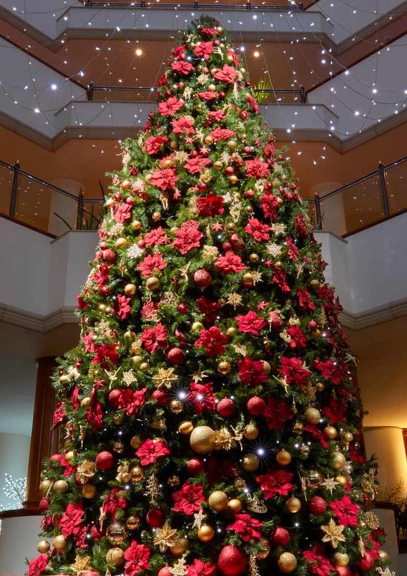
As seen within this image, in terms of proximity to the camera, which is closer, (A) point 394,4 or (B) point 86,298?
(B) point 86,298

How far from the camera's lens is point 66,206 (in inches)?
254

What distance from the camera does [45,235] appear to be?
245 inches

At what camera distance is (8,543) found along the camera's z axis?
538 centimetres

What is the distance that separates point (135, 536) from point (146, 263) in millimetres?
1124

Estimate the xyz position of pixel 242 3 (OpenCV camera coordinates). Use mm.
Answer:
(612, -4460, 9669)

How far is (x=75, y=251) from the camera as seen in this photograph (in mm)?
6029

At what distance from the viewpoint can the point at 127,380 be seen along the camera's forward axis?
2.42 m

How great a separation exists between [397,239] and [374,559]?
399 centimetres

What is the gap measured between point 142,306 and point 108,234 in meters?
0.53

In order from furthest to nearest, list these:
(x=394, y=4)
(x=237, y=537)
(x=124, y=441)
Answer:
(x=394, y=4) > (x=124, y=441) > (x=237, y=537)

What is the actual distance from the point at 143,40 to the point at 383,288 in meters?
5.18

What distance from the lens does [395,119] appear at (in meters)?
7.68

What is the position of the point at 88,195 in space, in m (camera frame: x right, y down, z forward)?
(-1.56, -1.25, 8.31)

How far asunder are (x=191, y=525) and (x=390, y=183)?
16.2ft

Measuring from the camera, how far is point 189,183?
113 inches

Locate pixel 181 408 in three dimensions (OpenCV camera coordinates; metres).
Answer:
(-0.08, 0.46, 2.29)

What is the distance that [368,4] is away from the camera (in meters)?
8.52

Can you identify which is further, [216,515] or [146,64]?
[146,64]

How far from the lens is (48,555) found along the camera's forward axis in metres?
2.56

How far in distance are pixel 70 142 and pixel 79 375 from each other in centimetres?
575

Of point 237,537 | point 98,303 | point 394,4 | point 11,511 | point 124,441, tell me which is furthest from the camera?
point 394,4

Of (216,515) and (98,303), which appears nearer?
(216,515)
